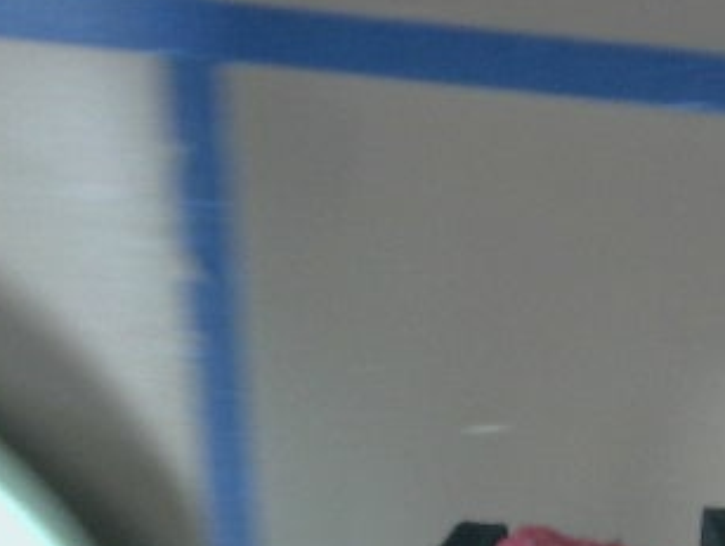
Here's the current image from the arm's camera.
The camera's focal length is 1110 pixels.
point 88,303 camera range: 206 millimeters
point 183,133 depth estimate: 187 millimeters
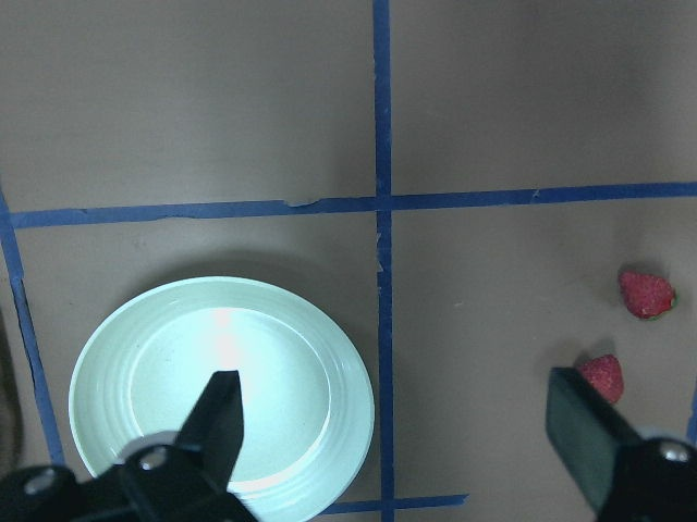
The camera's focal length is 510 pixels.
point 588,260 camera range: 347 millimeters
point 168,220 depth estimate: 322 millimeters
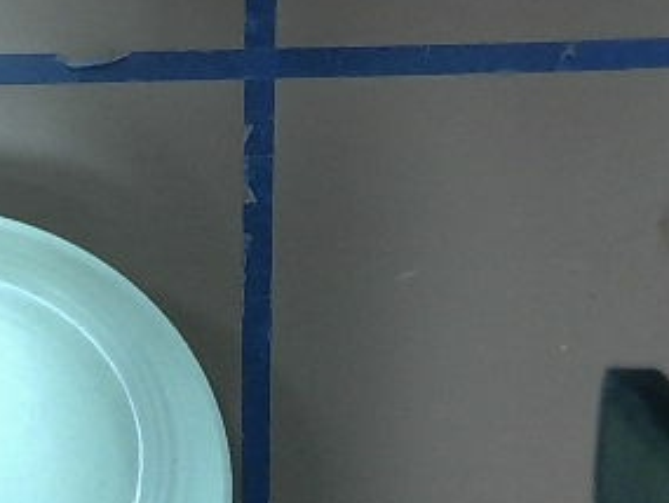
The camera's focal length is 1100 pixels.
point 144,38 camera range: 334 millimeters
point 200,130 depth estimate: 348 millimeters
